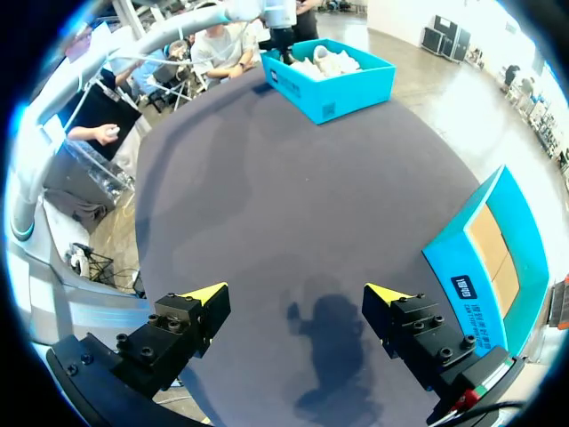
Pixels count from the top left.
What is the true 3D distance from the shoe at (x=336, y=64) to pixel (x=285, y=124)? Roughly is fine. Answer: 287 mm
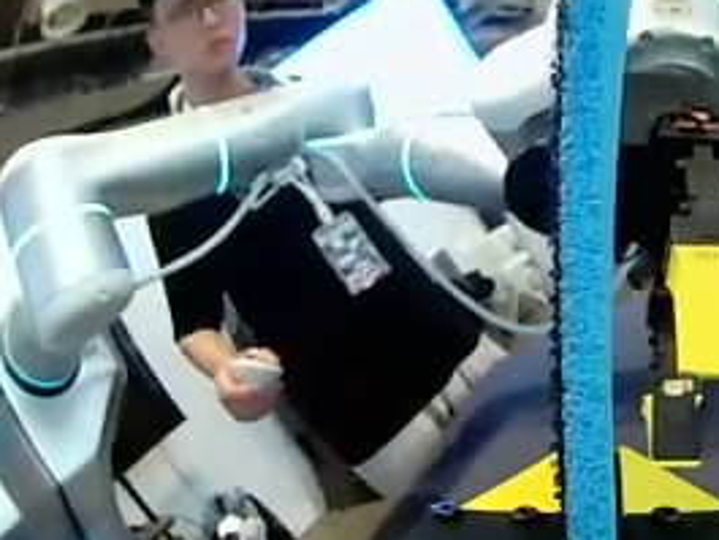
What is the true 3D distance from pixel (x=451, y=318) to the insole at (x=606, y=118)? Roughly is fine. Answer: 1039 mm
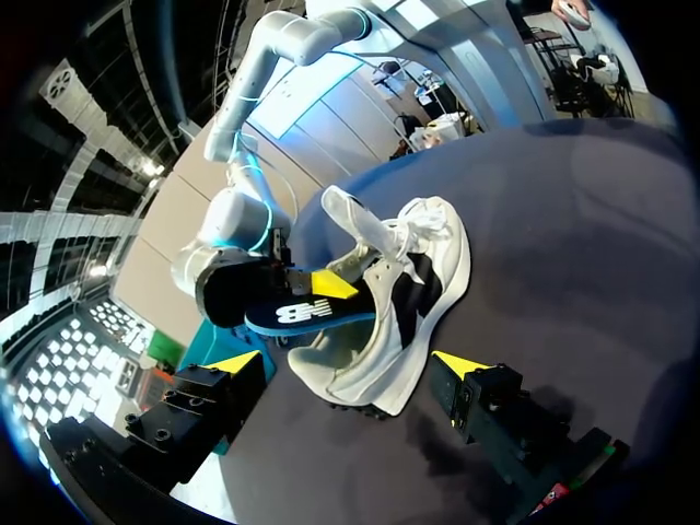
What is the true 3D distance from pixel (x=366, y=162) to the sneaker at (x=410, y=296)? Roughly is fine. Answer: 2641 mm
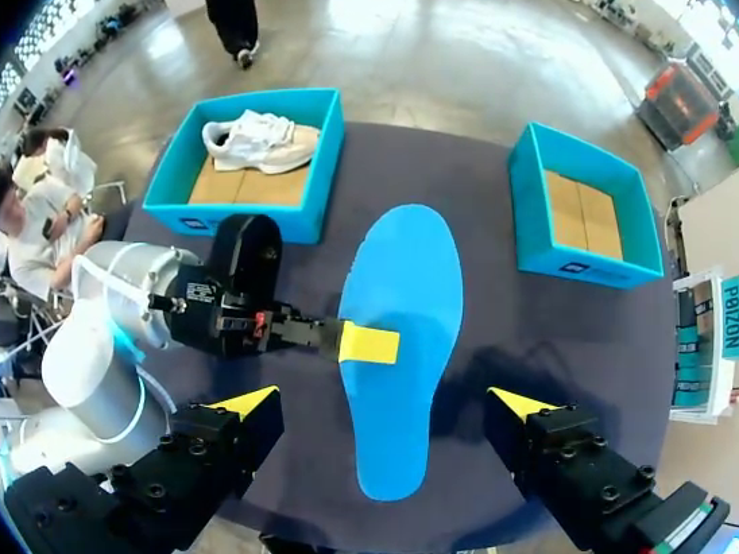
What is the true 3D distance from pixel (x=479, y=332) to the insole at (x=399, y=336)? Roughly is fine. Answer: 379 mm
